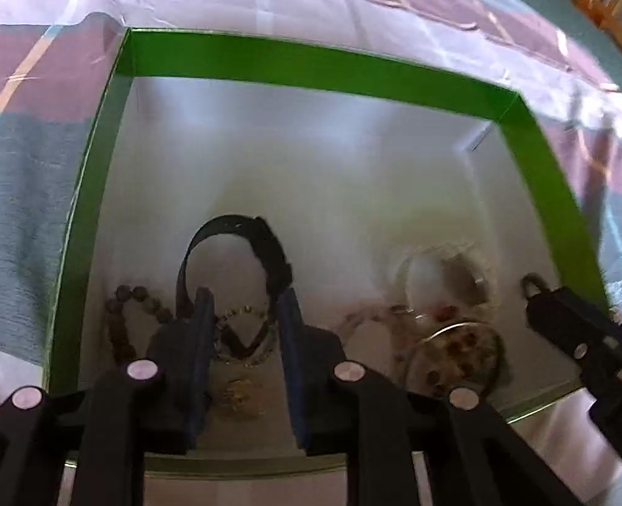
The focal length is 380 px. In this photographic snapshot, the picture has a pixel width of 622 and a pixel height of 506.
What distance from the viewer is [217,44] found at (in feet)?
0.59

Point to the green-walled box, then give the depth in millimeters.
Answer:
(324, 64), 203 millimeters

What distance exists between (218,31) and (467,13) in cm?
47.9

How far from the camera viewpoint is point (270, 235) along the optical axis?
19.3 centimetres

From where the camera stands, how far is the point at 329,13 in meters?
0.35

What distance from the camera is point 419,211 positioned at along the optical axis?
0.25 m

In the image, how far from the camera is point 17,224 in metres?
0.17

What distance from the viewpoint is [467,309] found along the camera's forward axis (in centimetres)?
21.0

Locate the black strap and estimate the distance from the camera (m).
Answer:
[238,243], 0.206 m

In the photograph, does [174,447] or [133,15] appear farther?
[133,15]

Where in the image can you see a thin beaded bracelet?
[244, 336]

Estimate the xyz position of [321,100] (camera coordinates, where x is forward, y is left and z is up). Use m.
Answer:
(0.229, -0.009, 0.096)

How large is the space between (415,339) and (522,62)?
476 mm

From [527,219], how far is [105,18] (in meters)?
0.37

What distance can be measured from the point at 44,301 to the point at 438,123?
0.920ft

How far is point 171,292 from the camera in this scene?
0.18 metres

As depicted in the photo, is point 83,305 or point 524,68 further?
point 524,68

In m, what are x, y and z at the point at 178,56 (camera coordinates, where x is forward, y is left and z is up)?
(0.182, 0.071, 0.109)

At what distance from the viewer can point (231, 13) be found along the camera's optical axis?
0.30 m

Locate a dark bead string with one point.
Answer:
(126, 311)

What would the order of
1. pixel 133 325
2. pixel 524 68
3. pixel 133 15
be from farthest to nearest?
pixel 524 68, pixel 133 15, pixel 133 325
